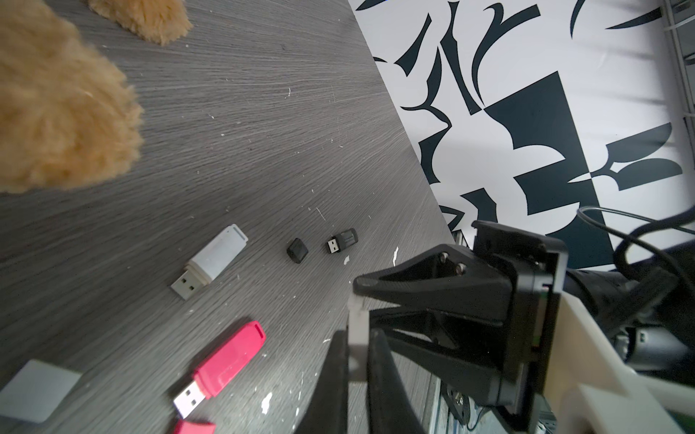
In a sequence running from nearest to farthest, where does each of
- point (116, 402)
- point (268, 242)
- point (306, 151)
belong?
point (116, 402)
point (268, 242)
point (306, 151)

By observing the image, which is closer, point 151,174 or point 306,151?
point 151,174

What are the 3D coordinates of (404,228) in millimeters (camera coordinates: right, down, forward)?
(89, 32, 425)

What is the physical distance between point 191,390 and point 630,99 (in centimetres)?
73.0

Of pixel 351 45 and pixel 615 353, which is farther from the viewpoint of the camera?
pixel 351 45

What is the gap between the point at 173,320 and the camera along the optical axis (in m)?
0.140

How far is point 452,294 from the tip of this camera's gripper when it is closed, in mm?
58

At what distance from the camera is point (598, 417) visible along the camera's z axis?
0.069m

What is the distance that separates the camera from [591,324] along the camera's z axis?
0.330ft

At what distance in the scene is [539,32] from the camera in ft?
1.523

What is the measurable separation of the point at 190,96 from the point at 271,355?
0.194m

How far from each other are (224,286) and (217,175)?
78 millimetres

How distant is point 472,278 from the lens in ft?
0.414

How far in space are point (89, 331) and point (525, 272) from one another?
20.9 cm

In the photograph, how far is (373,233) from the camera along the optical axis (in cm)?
33.7

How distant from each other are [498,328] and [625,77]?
1.941 ft

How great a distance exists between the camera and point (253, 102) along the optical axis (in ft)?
0.774

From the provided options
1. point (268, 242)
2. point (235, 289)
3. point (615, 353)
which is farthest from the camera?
point (268, 242)

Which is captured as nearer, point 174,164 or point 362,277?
point 362,277

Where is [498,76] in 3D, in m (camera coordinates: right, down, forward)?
(0.305, -0.263, 0.515)

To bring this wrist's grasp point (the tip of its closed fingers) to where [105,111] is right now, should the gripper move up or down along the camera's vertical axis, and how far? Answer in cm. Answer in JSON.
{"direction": "up", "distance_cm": 8.4}

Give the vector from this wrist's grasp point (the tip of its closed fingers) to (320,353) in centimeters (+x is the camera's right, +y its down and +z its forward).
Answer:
(-3.0, 6.8, 11.7)

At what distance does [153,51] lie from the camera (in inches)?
6.87

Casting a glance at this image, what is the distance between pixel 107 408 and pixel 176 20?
21.7 cm

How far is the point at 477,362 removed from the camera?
0.409 ft

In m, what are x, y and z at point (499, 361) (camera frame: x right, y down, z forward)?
(0.074, 0.073, 0.124)

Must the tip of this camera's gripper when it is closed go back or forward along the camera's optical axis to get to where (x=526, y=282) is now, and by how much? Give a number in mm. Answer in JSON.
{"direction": "forward", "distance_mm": 22}
